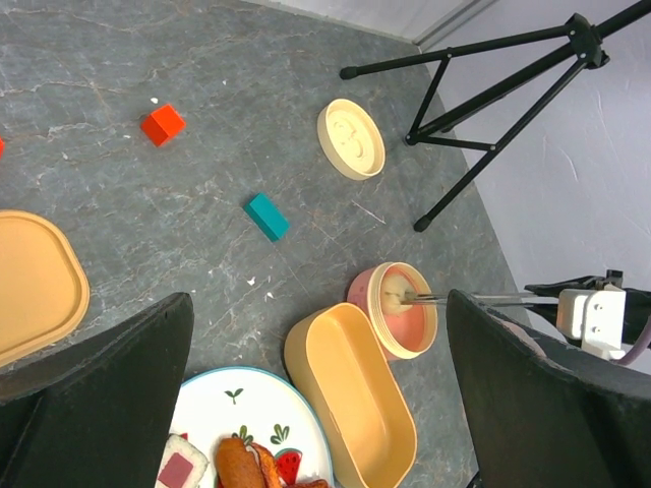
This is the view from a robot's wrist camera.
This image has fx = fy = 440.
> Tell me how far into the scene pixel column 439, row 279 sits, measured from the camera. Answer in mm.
approx. 687 millimeters
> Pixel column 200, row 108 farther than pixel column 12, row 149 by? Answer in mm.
approx. 136 millimeters
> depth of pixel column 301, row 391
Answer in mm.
approx. 427 millimeters
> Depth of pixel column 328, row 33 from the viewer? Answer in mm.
approx. 682 millimeters
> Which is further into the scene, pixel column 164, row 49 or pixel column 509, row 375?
pixel column 164, row 49
